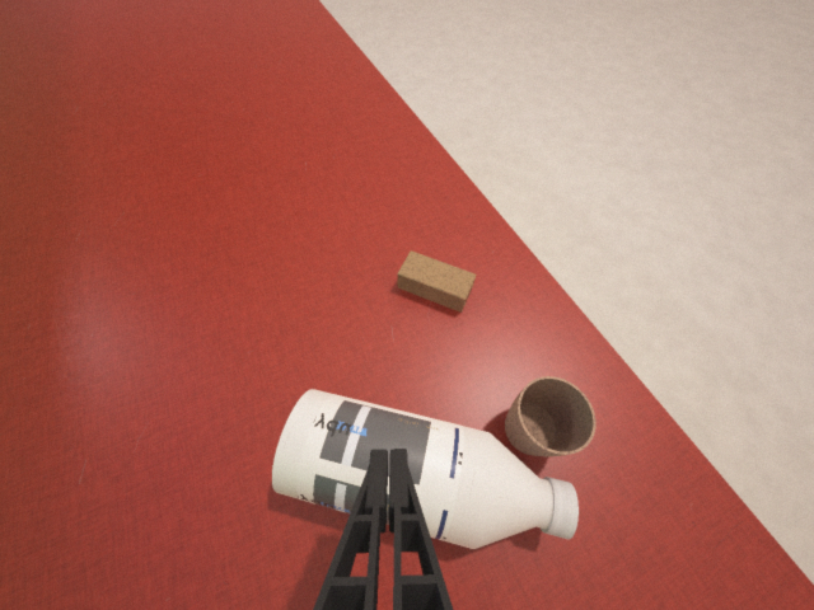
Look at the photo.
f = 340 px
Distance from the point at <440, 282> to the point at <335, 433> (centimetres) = 15
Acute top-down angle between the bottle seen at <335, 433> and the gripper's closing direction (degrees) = 14
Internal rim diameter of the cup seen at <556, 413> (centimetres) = 4
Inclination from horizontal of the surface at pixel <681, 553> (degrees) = 0
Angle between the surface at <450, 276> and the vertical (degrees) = 90
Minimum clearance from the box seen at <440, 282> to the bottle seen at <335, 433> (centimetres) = 10
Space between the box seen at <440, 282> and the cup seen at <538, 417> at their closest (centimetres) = 9
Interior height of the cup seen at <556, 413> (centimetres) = 5
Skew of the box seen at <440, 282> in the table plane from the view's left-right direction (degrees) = 25
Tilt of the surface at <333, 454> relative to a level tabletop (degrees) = 10
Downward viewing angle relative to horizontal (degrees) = 60
